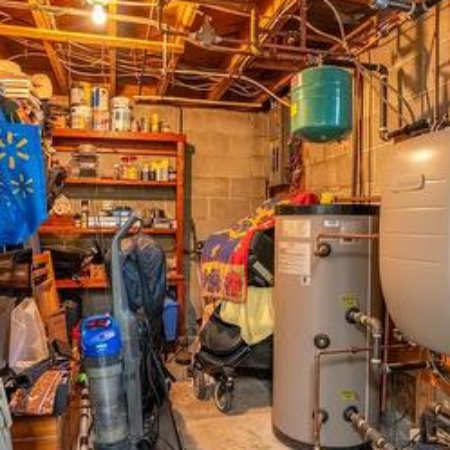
Estimate the camera's range to the upright vacuum cleaner.
(a) 1.14 m
(b) 1.78 m
b
The folded blanket at (237,250) — depth?
(a) 0.57 m
(b) 1.19 m
(c) 2.48 m
c
How far is the upright vacuum cleaner at (125,389) located from the blue tote bag at (13,181)?
(a) 0.79 m
(b) 1.59 m
a
